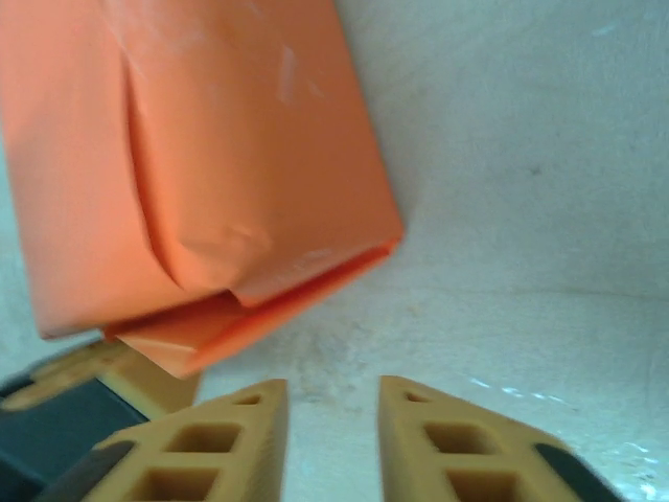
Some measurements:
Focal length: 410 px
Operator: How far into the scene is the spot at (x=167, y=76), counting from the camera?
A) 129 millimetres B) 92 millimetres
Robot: B
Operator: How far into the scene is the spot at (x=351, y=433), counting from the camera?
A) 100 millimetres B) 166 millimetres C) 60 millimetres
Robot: B
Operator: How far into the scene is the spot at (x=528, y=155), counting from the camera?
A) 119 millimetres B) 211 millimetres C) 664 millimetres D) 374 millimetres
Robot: A
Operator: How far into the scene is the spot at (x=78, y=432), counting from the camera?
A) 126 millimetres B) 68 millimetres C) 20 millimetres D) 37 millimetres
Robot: A
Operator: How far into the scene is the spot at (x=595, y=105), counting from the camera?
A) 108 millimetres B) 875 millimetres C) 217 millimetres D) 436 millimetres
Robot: A
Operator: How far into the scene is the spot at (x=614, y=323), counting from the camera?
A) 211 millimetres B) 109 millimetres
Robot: B
